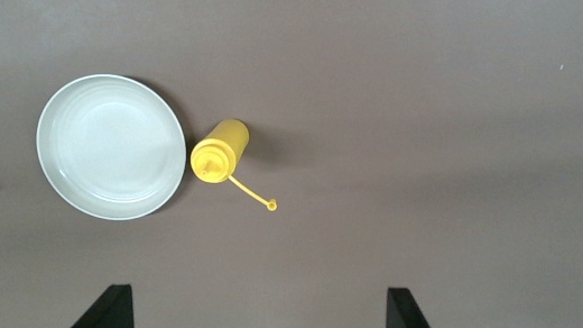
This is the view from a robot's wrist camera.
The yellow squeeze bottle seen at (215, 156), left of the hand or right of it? left
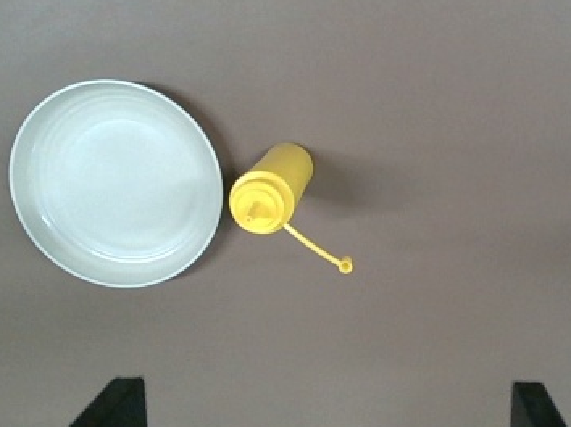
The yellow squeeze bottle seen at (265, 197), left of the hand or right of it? left
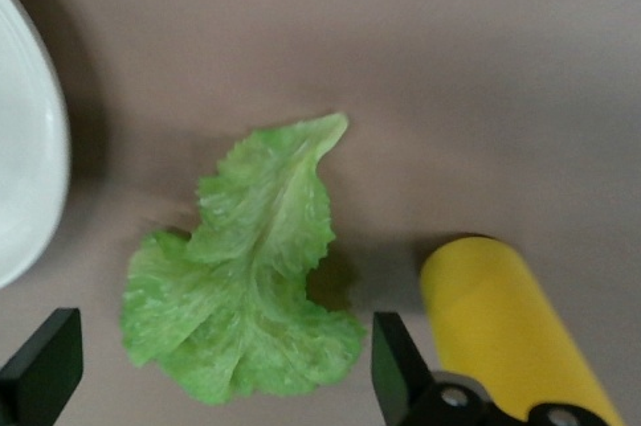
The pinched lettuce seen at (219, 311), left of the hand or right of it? left
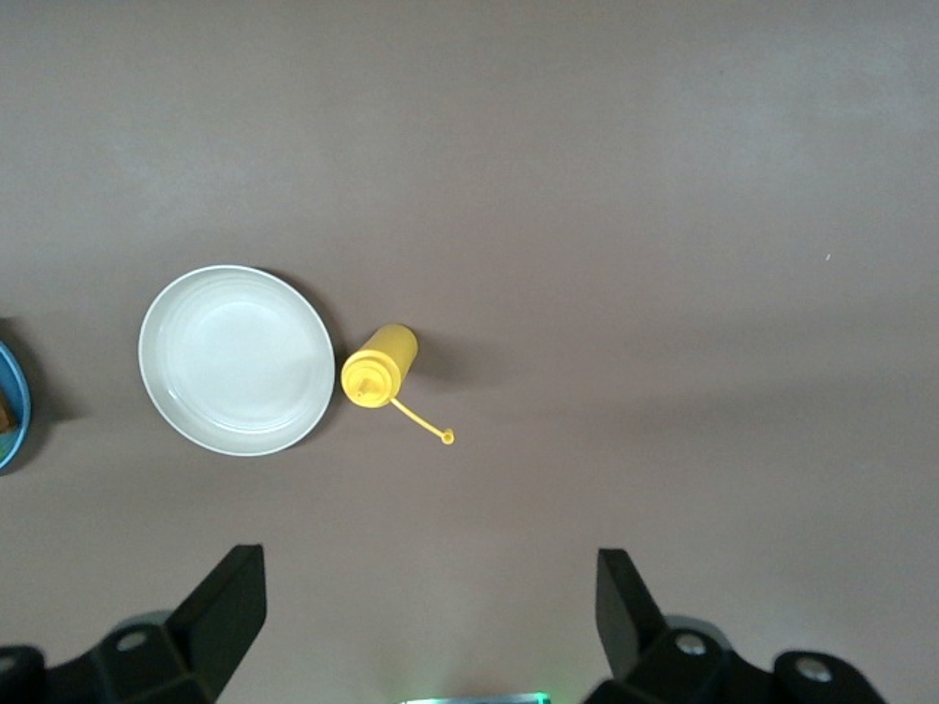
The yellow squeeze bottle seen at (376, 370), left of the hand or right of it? left
